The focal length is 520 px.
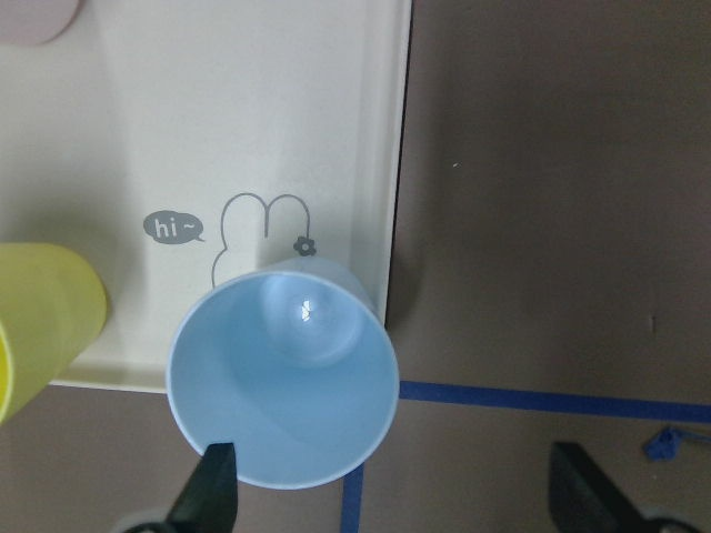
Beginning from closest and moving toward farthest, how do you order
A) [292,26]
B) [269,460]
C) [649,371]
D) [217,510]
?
1. [217,510]
2. [269,460]
3. [292,26]
4. [649,371]

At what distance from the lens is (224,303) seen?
19.8 centimetres

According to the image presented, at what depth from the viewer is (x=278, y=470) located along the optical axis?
181 millimetres

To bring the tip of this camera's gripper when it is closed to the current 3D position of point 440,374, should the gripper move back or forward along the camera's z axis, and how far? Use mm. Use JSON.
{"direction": "forward", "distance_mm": 98}

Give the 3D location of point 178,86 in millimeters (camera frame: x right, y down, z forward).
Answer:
(-81, -82, 231)

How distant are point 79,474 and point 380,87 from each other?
9.89 inches

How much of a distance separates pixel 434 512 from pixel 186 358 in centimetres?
17.0

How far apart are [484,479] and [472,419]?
0.035 m

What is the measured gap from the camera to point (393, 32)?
0.221 meters

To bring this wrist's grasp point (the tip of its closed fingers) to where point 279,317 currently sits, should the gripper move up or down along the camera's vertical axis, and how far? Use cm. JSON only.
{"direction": "up", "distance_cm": 3.4}

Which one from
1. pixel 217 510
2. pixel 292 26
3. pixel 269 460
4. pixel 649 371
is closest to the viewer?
pixel 217 510

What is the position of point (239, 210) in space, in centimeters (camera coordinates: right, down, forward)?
(-5.6, -2.7, 24.2)

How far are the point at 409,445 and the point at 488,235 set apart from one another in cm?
11.5

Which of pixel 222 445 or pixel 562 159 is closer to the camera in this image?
pixel 222 445

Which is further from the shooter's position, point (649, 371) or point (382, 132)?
point (649, 371)

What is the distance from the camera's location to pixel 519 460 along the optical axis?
26.6cm

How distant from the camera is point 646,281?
245 mm

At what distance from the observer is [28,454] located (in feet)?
0.890

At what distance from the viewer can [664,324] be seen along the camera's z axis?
0.249 m

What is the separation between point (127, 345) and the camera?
257 mm

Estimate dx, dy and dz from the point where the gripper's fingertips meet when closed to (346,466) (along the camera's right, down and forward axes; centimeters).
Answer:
(-1.7, 1.0, 1.4)

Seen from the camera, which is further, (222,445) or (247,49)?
(247,49)

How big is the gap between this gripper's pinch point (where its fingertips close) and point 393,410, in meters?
0.014

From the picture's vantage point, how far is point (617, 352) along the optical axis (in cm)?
25.3

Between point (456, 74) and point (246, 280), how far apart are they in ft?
0.427

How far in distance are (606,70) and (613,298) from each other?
10.5cm

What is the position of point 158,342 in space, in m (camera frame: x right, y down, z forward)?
(-0.099, 0.037, 0.256)
